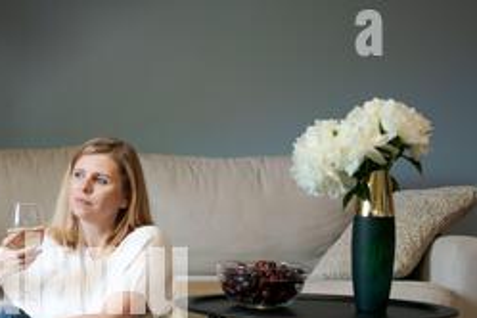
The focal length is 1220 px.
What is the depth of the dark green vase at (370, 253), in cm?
250.6
